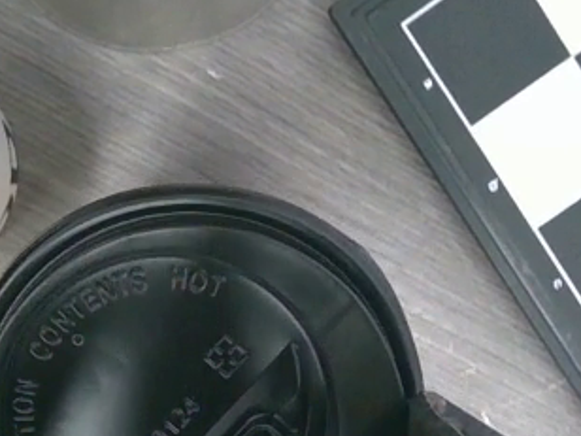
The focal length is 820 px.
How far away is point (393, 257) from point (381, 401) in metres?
0.124

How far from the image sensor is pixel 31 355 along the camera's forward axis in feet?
0.453

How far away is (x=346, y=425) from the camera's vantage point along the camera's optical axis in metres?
0.145

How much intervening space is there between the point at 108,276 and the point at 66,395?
0.074 feet

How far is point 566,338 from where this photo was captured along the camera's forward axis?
25.4 cm

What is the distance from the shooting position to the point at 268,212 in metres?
0.145

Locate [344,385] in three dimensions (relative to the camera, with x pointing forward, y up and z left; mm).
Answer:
(144, -30, -9)

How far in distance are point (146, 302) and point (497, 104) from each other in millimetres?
146

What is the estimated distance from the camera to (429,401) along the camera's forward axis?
13.8 cm

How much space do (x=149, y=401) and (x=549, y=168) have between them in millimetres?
156

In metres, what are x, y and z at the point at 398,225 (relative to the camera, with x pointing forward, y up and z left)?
(0.266, -0.003, -0.034)

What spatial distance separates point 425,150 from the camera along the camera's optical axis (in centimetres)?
24.6

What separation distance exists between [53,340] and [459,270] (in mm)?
162

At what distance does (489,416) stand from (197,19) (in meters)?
0.157

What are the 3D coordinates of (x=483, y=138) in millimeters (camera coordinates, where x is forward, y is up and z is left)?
(249, 22, -56)

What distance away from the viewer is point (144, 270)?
0.139 m

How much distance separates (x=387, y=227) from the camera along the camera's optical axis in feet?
0.873

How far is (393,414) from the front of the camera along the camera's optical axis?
0.479 ft
